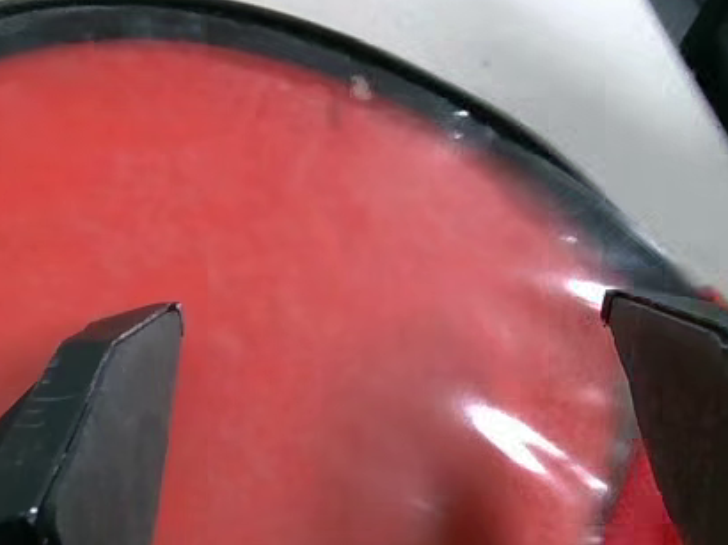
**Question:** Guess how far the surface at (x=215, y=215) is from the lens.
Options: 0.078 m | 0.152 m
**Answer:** 0.152 m

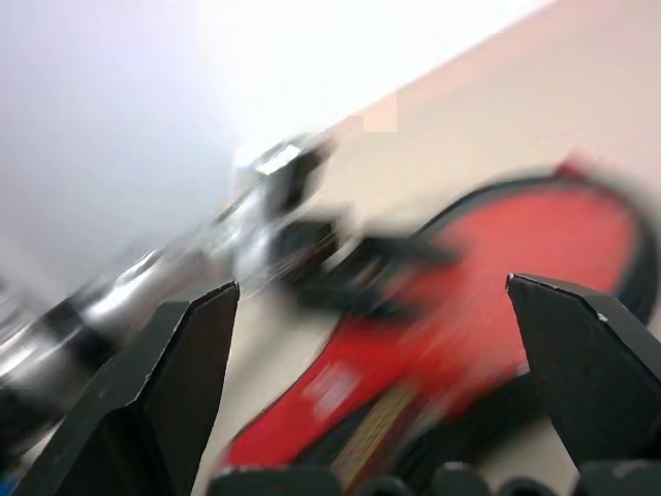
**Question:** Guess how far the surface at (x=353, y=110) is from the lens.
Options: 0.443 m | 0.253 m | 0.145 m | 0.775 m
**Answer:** 0.775 m

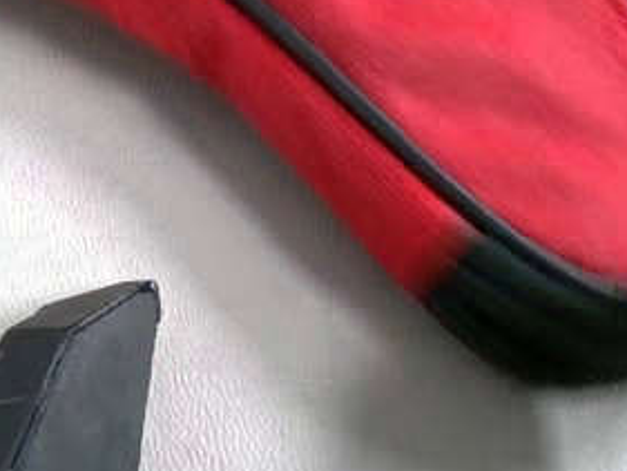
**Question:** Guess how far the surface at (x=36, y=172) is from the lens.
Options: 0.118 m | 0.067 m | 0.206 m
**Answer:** 0.118 m

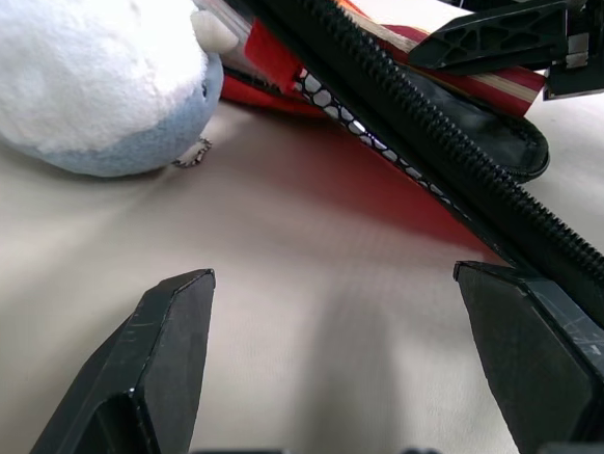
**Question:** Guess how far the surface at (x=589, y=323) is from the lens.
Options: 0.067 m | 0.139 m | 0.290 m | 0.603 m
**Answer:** 0.067 m

